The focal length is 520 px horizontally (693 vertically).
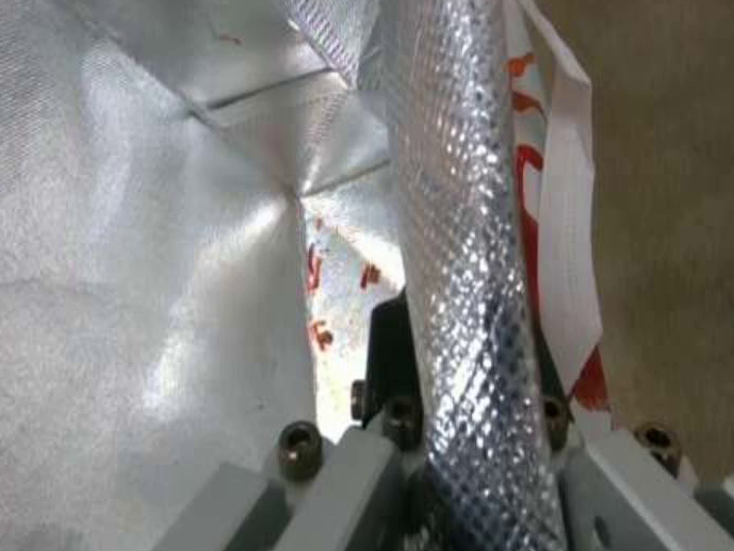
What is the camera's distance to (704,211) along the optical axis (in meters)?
0.819

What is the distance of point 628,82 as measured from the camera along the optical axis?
94.3cm

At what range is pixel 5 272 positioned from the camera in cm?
21.5

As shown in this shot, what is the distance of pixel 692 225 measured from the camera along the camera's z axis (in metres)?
0.816

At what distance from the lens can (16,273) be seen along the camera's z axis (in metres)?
0.218

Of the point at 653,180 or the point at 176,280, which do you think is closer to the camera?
the point at 176,280

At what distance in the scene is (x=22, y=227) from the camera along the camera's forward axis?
0.219 metres

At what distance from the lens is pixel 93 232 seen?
240mm

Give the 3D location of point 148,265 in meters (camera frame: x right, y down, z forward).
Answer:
(-0.105, -0.003, 0.258)

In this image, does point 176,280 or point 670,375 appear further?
point 670,375

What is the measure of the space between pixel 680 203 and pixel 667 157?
0.073 meters

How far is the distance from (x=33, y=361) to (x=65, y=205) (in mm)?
51

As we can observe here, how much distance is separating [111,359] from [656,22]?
3.549 feet

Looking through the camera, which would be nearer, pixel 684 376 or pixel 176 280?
pixel 176 280

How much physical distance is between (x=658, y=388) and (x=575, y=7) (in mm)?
618

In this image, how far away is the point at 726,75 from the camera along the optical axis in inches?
35.39

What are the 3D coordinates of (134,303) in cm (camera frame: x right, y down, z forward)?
(-10.9, 1.0, 25.2)
